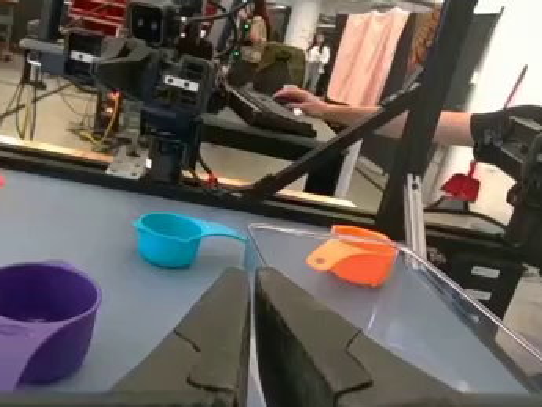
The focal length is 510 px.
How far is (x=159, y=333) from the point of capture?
419 millimetres

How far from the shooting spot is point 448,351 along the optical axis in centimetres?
51.8

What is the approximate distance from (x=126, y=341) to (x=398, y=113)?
540mm

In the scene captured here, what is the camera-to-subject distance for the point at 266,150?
3.835ft

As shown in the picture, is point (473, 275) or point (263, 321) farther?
point (473, 275)

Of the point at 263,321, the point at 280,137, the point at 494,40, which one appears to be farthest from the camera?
the point at 494,40

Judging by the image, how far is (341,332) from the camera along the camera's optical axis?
7.7 cm

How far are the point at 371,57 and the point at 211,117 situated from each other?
184.13 inches

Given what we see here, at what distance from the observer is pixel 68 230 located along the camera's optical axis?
0.561 meters

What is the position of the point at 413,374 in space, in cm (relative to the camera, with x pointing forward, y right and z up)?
(6.5, 1.7, -2.1)

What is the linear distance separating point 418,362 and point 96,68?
0.425 meters

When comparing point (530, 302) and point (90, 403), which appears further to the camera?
point (530, 302)

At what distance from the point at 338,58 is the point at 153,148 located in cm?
537.8

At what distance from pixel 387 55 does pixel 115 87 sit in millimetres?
5214

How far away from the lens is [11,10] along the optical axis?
476.9 cm

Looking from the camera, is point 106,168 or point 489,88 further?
point 489,88

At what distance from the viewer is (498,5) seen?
4.291 m

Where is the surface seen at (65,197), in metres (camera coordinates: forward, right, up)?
(0.653, -0.276, 0.008)

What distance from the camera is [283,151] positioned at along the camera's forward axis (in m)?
1.172

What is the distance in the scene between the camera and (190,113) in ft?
1.895

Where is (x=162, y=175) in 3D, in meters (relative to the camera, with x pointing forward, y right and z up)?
(0.753, -0.164, 0.043)

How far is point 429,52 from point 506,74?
3941 millimetres

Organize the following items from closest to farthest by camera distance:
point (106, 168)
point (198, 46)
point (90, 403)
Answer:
point (90, 403)
point (198, 46)
point (106, 168)
